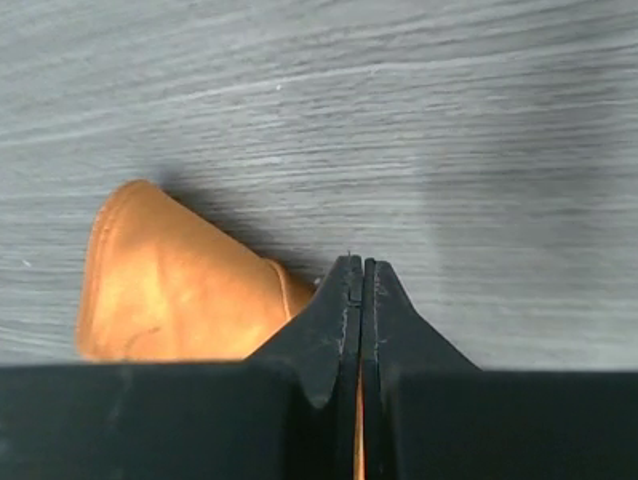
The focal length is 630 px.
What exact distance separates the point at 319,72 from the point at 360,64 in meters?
0.015

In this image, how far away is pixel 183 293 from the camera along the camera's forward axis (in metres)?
0.183

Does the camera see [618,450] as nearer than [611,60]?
Yes

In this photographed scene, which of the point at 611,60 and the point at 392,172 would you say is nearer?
the point at 611,60

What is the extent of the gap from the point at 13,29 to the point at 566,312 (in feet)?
0.779

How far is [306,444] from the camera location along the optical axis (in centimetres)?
4.9

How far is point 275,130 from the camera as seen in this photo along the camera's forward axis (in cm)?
20.4

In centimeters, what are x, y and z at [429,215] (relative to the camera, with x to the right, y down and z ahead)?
(3.3, -0.7, 18.2)

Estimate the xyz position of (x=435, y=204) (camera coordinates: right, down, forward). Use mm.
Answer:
(34, -11, 181)

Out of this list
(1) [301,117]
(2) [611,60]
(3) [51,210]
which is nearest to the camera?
(2) [611,60]

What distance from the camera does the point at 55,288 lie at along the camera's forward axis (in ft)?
0.939

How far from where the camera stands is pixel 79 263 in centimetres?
27.3

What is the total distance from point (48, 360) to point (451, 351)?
0.258 metres

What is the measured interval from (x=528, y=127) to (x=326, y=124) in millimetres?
62

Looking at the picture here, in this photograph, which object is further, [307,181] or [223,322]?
[307,181]

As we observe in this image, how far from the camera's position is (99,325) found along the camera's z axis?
7.79 inches

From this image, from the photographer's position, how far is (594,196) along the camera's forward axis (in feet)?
0.513

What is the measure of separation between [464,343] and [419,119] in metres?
0.068

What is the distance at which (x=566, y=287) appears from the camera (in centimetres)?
16.6

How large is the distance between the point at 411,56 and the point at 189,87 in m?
0.084

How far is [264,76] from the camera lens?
0.660ft

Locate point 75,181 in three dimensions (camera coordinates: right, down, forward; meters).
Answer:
(-0.098, -0.024, 0.262)

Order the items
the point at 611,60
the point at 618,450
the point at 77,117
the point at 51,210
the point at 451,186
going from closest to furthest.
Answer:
the point at 618,450, the point at 611,60, the point at 451,186, the point at 77,117, the point at 51,210
